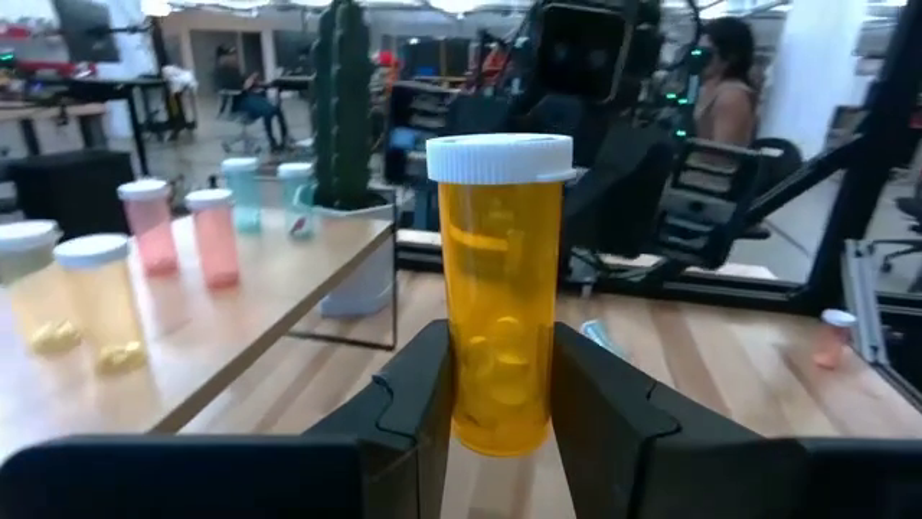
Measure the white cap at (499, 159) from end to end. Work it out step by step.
Physical size ≈ 2.6 cm
Edges: (427, 159), (572, 159)
Size in the image = 572 - 427 = 145 px
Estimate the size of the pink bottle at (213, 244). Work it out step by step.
Physical size ≈ 6.2 cm
Edges: (208, 189), (217, 286)
Size in the image = sqrt((217 - 208)^2 + (286 - 189)^2) = 97 px
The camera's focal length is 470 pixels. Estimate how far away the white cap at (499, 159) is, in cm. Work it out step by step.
Depth = focal length * physical size / size in the image = 470 * 2.6 / 145 = 8.4 cm
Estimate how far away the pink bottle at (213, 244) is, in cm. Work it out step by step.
Depth = focal length * physical size / size in the image = 470 * 6.2 / 97 = 30.0 cm
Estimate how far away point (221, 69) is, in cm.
464.6
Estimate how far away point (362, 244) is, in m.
0.40
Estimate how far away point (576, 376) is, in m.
0.08
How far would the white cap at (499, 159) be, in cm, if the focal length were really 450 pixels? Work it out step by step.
Depth = focal length * physical size / size in the image = 450 * 2.6 / 145 = 8.1 cm
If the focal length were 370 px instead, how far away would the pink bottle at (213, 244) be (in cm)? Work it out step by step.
Depth = focal length * physical size / size in the image = 370 * 6.2 / 97 = 23.6 cm
